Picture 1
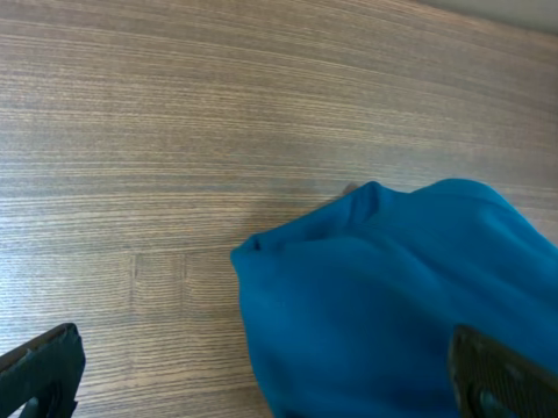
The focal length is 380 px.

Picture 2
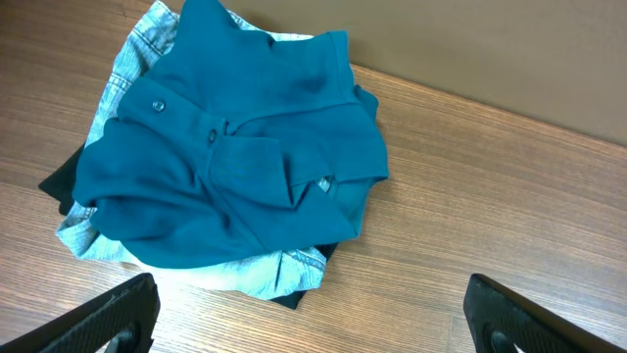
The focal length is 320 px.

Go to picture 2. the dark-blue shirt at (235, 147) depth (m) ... 0.257
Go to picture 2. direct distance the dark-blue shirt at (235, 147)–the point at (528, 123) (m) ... 0.404
